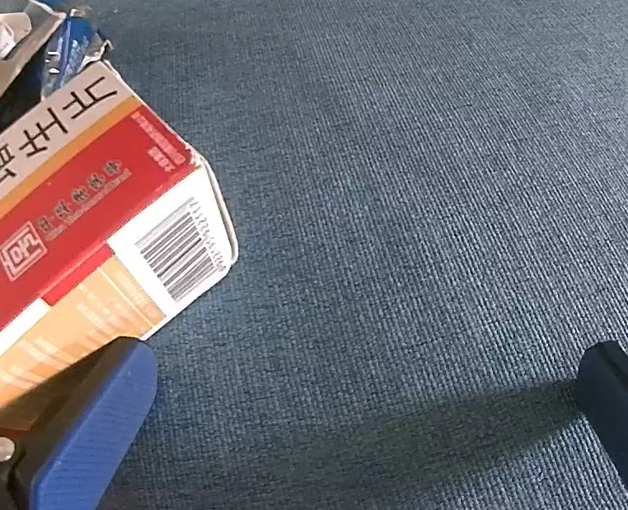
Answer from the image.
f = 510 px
Q1. which one closer to camera, the point at (122, 62) or the point at (566, 191)?
A1. The point at (566, 191)

Q2. Can you tell how far the point at (447, 21) is from the camera? Roughly is fine.
A2. 192 mm

Q3. The point at (53, 82) is how far from the camera? Roughly is fine.
A3. 131 mm

